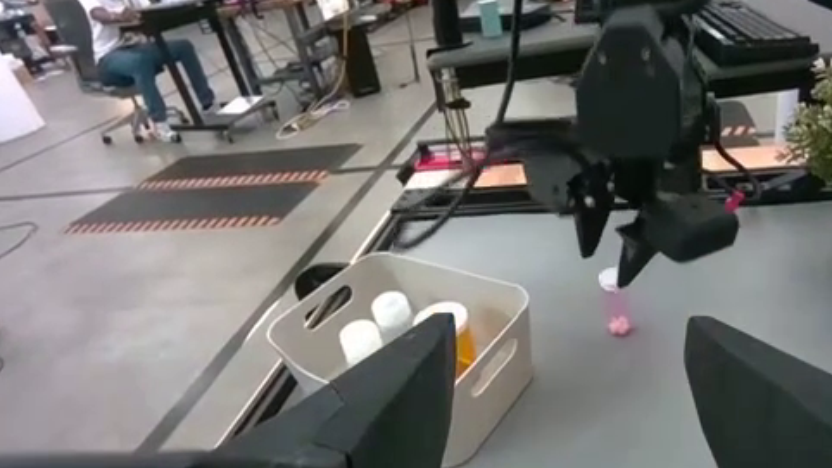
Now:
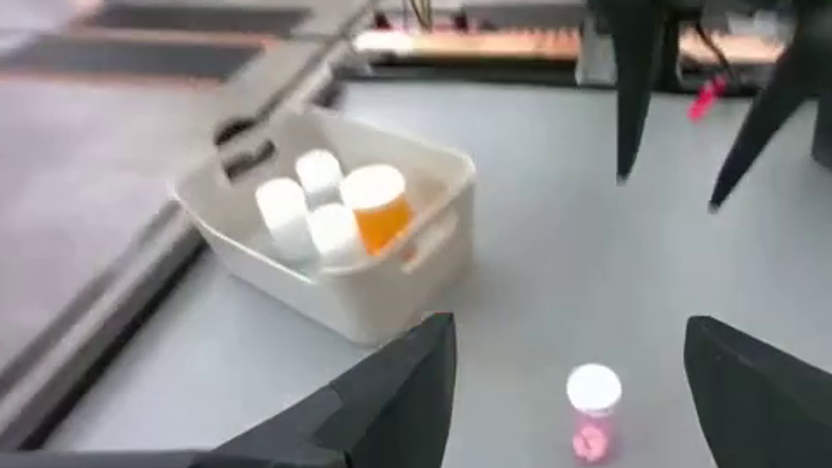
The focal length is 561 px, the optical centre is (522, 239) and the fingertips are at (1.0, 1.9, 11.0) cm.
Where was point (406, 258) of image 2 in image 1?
[474, 382]
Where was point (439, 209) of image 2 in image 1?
[500, 337]
